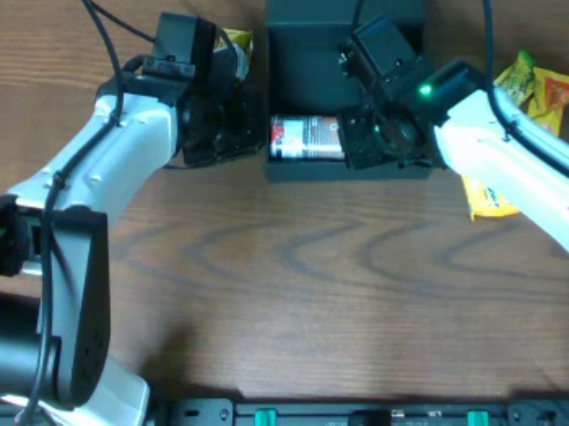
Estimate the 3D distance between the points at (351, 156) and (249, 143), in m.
0.119
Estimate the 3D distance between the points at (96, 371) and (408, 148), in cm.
28.7
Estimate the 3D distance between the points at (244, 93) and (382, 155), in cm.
17.0
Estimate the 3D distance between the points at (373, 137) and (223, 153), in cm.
17.7
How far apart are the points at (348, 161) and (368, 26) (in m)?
0.162
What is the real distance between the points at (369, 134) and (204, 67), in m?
0.178
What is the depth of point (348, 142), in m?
0.761
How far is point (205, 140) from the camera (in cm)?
76.3
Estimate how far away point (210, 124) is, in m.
0.755
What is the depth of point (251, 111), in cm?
80.5
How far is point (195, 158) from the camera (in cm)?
82.8
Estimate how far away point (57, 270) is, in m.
0.447
